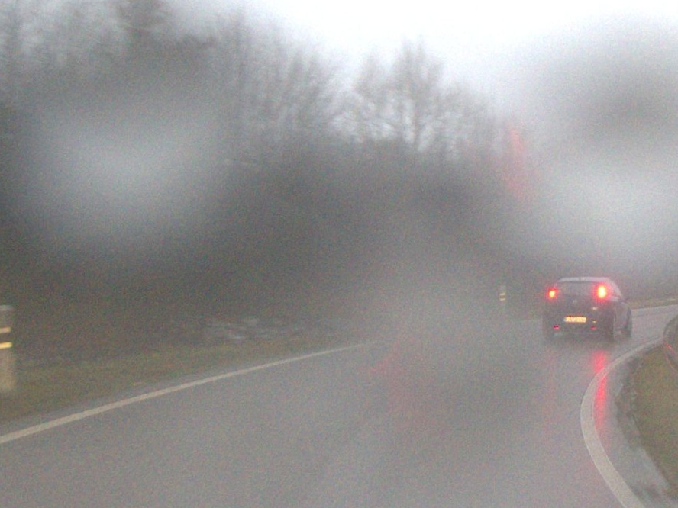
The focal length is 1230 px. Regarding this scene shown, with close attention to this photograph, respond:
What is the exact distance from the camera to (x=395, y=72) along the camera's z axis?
48578mm

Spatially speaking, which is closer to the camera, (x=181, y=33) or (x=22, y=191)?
(x=22, y=191)

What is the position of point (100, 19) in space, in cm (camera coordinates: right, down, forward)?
(-547, -513, 2837)

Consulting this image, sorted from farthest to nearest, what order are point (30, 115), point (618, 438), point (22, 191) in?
point (30, 115) > point (22, 191) > point (618, 438)

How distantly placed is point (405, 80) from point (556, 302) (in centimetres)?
2218

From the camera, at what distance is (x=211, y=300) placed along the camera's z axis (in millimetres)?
34000

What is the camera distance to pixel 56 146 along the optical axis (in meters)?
28.1

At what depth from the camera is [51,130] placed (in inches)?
1159

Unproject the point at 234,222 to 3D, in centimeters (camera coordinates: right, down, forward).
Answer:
(-305, -88, 3622)

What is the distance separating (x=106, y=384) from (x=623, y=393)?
6147 mm

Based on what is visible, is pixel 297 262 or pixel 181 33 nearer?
pixel 181 33

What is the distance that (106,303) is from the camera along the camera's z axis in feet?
94.3

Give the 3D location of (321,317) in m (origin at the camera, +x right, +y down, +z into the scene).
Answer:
(-0.56, 1.87, 37.89)

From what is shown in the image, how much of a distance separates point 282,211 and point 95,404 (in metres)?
26.8

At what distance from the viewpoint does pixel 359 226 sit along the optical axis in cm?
4381

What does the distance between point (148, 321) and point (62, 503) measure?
71.7 feet

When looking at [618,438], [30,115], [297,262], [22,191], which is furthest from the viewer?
[297,262]

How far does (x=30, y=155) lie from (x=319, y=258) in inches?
637

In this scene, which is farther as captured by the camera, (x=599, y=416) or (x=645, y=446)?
(x=599, y=416)

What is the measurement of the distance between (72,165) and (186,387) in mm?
14244

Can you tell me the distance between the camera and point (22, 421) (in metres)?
11.0

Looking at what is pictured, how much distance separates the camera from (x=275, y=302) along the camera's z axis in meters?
37.3

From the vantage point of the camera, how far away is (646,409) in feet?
41.4
